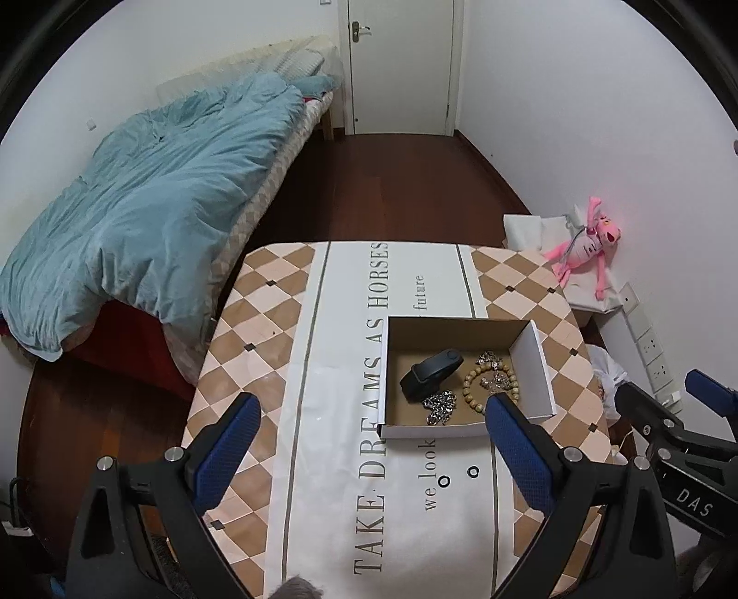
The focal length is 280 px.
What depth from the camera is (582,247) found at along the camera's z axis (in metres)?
0.712

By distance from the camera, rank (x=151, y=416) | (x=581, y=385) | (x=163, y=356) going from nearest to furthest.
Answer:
(x=581, y=385)
(x=163, y=356)
(x=151, y=416)

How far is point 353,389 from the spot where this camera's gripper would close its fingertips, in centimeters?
20.6

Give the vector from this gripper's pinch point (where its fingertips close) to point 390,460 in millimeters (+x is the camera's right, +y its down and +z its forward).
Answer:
(22, 124, 146)

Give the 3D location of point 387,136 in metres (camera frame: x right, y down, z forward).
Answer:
(0.144, -1.464, 2.018)

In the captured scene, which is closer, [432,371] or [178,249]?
[432,371]

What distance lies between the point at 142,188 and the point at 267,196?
351mm

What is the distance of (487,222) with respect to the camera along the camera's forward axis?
127.0cm

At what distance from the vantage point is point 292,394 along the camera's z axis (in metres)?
0.323

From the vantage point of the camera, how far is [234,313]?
39.9 cm

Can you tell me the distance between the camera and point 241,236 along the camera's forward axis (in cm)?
56.1

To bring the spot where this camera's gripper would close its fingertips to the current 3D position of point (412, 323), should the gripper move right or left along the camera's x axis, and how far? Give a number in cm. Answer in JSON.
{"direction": "right", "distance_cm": 4.7}

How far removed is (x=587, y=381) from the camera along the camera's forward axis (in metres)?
0.311

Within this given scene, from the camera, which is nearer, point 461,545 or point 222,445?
point 222,445

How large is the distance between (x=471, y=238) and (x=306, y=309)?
1.017 meters

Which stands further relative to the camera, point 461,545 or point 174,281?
point 174,281

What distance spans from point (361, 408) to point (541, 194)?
1286 mm

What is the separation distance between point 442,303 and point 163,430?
35.30 inches

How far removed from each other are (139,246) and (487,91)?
1.984 meters

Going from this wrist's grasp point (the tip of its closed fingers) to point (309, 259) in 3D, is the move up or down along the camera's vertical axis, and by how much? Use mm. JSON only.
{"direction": "up", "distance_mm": 126}

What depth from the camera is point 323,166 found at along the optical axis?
1.651m

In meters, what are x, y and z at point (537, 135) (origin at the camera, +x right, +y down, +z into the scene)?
(0.782, -0.833, 0.962)

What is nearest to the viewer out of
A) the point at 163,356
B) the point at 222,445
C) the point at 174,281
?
the point at 222,445

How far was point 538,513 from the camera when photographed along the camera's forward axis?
8.67 inches

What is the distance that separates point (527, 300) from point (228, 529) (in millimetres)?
521

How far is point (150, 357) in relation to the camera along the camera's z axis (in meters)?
0.447

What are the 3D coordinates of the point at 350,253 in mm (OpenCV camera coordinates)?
(-33, -100, 469)
